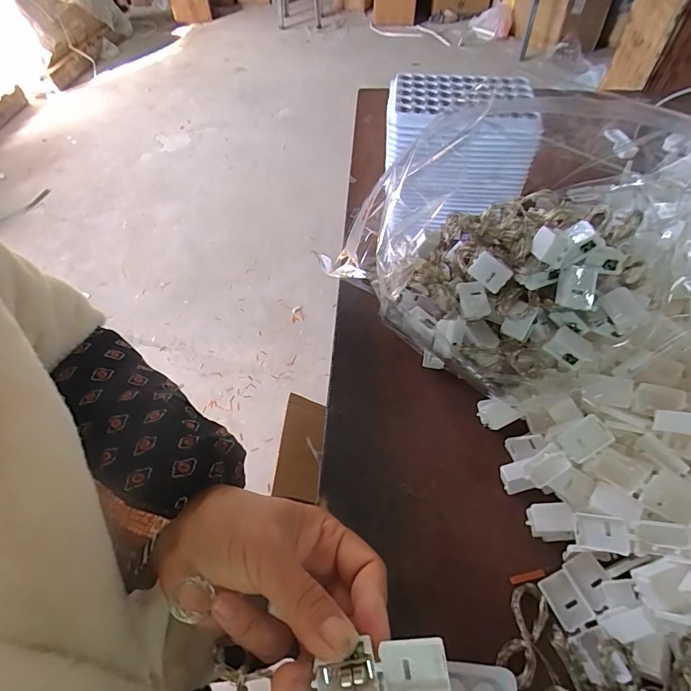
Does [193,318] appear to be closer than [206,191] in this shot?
Yes

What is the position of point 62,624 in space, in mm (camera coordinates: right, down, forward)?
(-116, 115, 168)

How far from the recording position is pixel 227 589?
200mm

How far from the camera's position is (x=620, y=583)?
0.236 m

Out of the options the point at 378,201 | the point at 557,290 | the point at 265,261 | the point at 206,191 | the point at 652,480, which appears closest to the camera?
the point at 652,480

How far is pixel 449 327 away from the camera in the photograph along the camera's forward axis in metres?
0.293

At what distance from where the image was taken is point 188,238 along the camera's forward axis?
5.297 feet

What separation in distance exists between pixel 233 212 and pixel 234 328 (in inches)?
26.79

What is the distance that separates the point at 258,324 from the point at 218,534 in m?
1.142

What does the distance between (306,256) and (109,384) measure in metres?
1.281

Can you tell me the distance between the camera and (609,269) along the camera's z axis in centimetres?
27.2

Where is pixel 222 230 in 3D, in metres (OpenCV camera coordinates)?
(-0.494, -0.462, 1.644)

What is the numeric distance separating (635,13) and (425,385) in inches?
54.01

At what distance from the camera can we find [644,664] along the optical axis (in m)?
0.216

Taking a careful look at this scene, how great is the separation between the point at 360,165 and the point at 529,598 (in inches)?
21.60

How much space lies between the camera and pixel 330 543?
0.223 meters

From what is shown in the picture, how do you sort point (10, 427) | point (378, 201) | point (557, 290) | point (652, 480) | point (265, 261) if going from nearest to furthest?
point (10, 427)
point (652, 480)
point (557, 290)
point (378, 201)
point (265, 261)

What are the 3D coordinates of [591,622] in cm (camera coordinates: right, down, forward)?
(13.9, 15.7, 23.1)

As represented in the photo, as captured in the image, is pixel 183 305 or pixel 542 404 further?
pixel 183 305

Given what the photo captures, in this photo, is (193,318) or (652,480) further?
(193,318)

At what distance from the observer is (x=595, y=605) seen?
0.237 meters

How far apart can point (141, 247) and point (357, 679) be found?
5.471 feet

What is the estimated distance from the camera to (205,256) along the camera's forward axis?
1.537m
